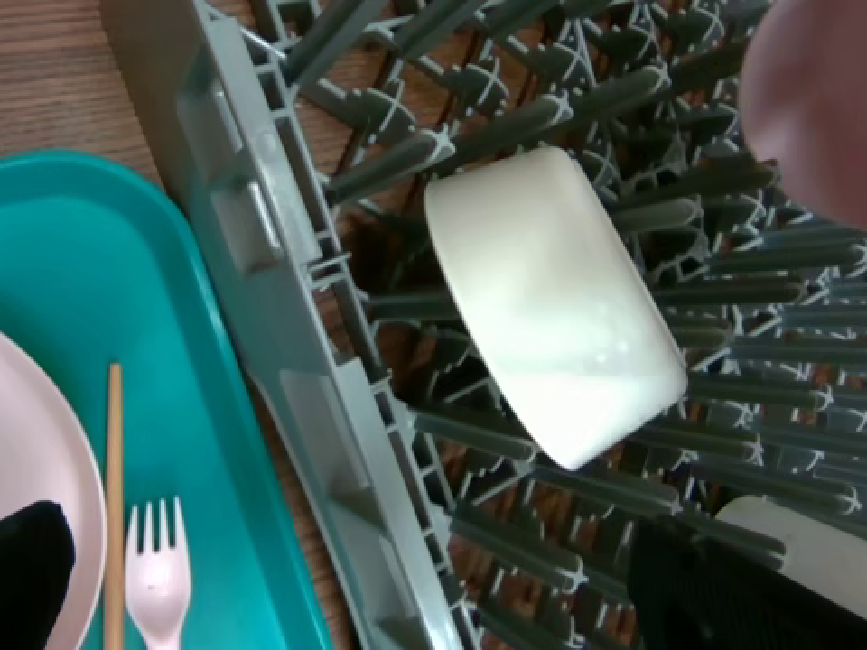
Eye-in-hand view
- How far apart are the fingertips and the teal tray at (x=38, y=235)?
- 18.4 centimeters
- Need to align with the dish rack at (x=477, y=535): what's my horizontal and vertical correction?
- 5.4 centimeters right, 11.7 centimeters down
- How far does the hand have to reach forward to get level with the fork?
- 9.5 centimeters
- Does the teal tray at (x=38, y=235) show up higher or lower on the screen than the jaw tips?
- higher
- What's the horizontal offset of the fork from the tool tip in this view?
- 7.5 centimeters left
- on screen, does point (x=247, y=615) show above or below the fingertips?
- below
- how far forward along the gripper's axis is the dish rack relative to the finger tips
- 11.4 centimeters
